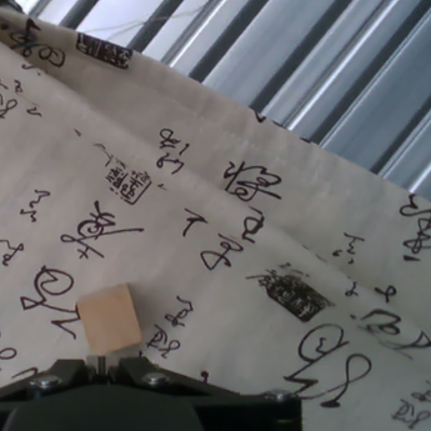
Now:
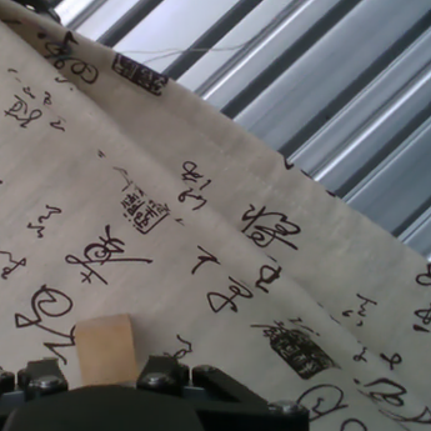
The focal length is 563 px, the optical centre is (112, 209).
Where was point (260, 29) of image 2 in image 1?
out of view
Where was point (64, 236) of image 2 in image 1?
[56, 217]
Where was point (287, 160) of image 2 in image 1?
[259, 114]
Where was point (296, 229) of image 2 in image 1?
[277, 179]
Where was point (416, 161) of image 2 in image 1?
[386, 97]
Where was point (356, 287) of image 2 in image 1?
[342, 227]
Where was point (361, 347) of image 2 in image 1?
[351, 283]
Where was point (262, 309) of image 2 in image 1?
[255, 260]
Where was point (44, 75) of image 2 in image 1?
[11, 64]
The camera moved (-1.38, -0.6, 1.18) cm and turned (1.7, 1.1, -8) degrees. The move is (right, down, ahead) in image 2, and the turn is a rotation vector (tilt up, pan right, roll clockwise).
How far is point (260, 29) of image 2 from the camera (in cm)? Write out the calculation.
Same point in image 1: out of view, so can't triangulate
Depth by eye ≈ 33.4 cm
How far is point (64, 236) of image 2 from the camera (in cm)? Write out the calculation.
Same point in image 1: (56, 217)
Lens distortion: small
Corrected for the turn = (56, 217) rotated by (-1.7, -1.1, 8) degrees = (43, 225)
Parallax in x = 43 - 64 = -21 px
Pixels from centre = 43 - 112 = -69 px
Depth = (focal length * move right - pixels from centre * move ahead) / parallax = (563 * (-1.38) - (-69) * 1.18) / (-21) = (-776.94 - (-81.42)) / (-21) = -695.52 / (-21) = 33.1 cm
